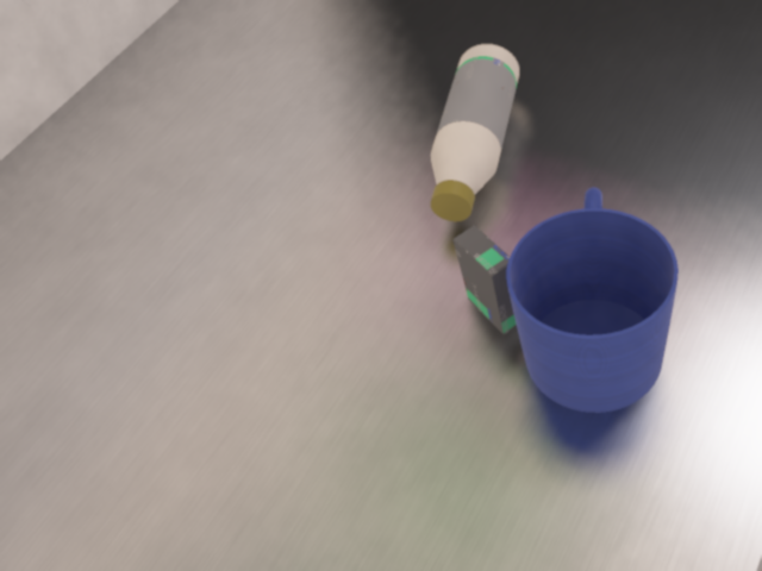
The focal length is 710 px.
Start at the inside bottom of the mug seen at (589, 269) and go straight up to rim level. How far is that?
8.2 cm
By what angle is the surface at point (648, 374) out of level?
88 degrees
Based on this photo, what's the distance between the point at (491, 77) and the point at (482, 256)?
19.2 cm
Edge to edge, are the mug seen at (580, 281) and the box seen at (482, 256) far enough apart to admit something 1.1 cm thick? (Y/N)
N
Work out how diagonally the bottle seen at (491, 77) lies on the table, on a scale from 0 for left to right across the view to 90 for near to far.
75 degrees
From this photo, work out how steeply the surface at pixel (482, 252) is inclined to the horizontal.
0 degrees
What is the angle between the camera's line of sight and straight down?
40 degrees
